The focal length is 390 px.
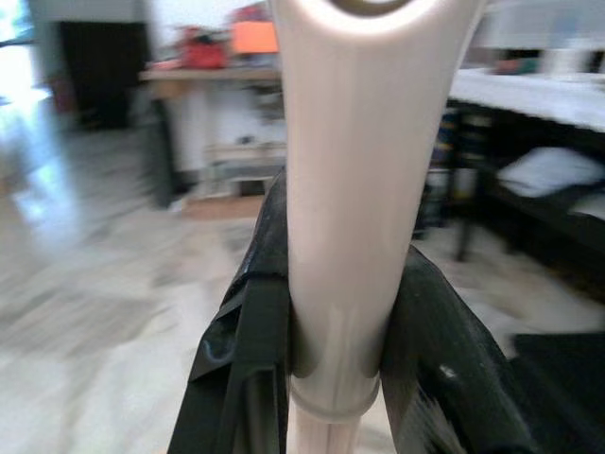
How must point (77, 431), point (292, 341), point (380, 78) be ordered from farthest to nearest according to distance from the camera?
1. point (77, 431)
2. point (292, 341)
3. point (380, 78)

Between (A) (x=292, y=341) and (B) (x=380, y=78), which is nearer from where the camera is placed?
(B) (x=380, y=78)

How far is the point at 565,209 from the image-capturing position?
1.004m

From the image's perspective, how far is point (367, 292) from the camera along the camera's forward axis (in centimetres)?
6.7

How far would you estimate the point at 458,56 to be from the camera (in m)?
0.061

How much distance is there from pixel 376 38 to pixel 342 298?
0.041 m

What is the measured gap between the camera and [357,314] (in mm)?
69

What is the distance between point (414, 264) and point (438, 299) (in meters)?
0.010

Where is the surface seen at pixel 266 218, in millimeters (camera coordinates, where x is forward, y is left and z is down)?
(87, 9, -2)

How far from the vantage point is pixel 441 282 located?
7.4cm

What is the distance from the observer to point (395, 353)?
2.60 inches

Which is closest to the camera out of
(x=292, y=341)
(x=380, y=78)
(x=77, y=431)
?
(x=380, y=78)

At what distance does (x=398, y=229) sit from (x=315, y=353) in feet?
0.108

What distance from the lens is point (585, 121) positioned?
1.026 m

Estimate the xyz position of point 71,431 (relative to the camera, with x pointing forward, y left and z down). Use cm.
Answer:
(91.5, 55.7, 48.5)

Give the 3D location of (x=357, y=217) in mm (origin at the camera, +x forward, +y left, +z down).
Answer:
(59, -8, -2)

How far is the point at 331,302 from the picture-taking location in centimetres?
6.9

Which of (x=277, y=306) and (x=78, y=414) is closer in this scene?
(x=277, y=306)

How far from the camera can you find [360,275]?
6.6 centimetres

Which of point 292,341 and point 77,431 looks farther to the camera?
point 77,431
